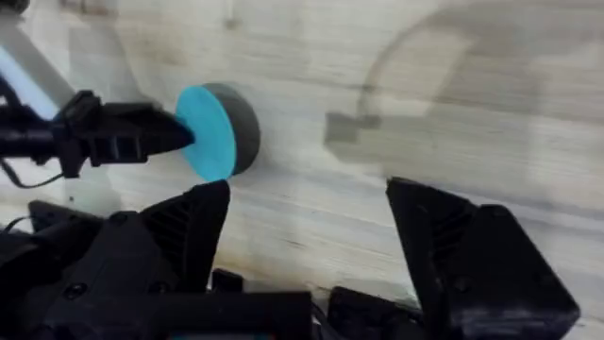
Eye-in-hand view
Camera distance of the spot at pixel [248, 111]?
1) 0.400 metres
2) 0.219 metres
1) 0.400 metres
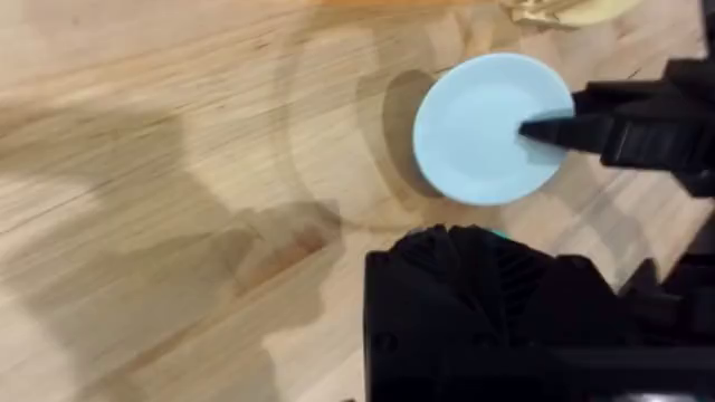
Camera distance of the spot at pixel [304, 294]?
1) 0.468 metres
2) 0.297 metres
2) 0.297 metres
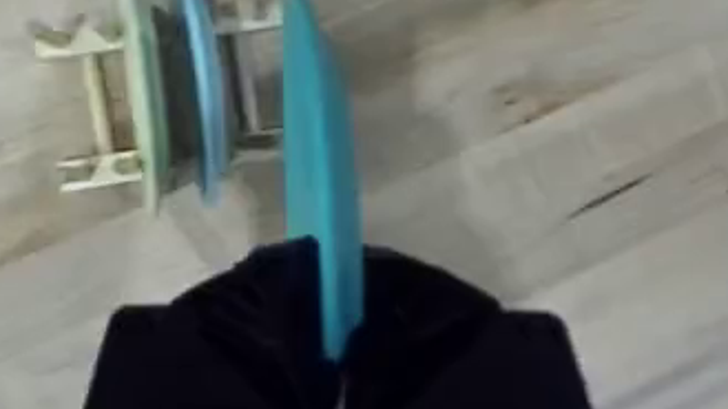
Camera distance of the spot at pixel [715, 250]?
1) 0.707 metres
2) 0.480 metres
2) 0.480 metres
